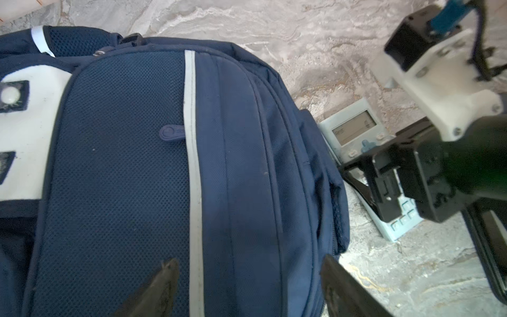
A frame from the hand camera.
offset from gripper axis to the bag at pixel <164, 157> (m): left: 0.060; up: 0.032
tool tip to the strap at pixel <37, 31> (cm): 30.6
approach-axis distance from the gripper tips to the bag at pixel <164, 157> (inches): 2.3
